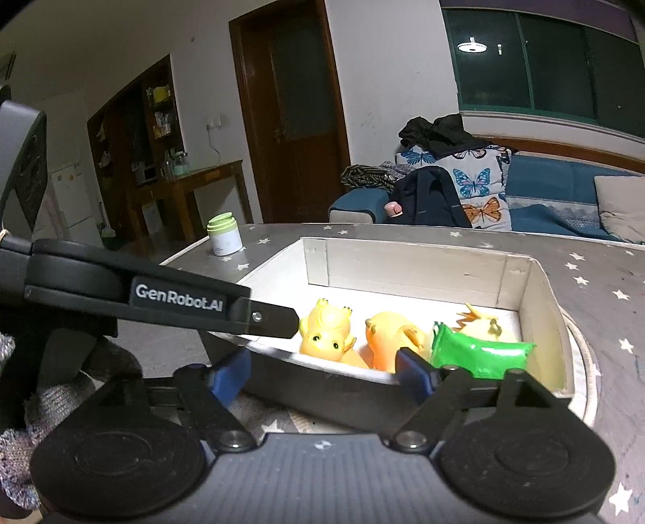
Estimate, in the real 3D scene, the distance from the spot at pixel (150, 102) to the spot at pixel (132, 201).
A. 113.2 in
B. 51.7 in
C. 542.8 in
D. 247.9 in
B
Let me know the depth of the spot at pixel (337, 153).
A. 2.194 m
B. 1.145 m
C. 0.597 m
A
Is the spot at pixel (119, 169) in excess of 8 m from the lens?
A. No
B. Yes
A
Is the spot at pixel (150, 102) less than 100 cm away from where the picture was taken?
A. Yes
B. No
B
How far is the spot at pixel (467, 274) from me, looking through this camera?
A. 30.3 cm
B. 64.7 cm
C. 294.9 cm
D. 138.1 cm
A
